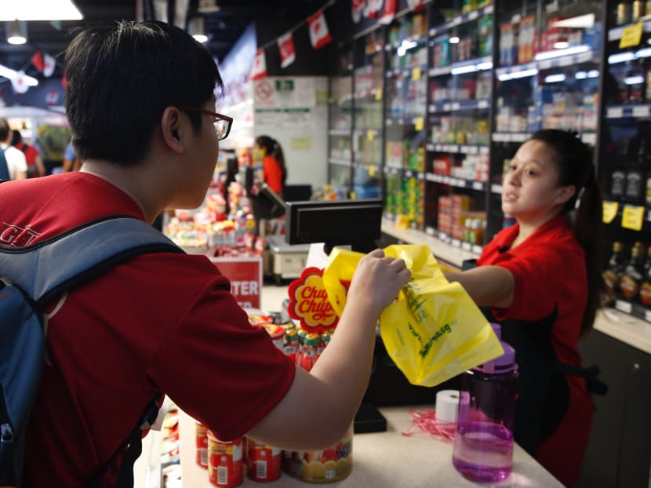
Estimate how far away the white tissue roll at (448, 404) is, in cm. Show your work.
Edge pixels: (447, 389), (447, 423)
Physical span ≈ 10.0 cm
Span in the image = 423 − 389 = 34 px
Focal length ≈ 660 px
Depth = focal length × physical span ÷ span in the image = 660 × 10.0 ÷ 34 = 194.1 cm
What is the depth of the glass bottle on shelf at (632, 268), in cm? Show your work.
Edge pixels: (642, 243), (625, 298)
Physical span ≈ 28.6 cm
Span in the image = √((642 − 625)² + (298 − 243)²) = 58 px
Depth = focal length × physical span ÷ span in the image = 660 × 28.6 ÷ 58 = 325.4 cm
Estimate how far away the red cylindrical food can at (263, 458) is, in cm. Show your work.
Edge pixels: (262, 443), (262, 482)
Physical span ≈ 9.7 cm
Span in the image = 482 − 443 = 39 px
Depth = focal length × physical span ÷ span in the image = 660 × 9.7 ÷ 39 = 164.2 cm
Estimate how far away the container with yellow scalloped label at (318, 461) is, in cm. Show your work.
Edge pixels: (283, 465), (353, 436)
Physical span ≈ 18.7 cm
Span in the image = √((353 − 283)² + (465 − 436)²) = 76 px
Depth = focal length × physical span ÷ span in the image = 660 × 18.7 ÷ 76 = 162.4 cm
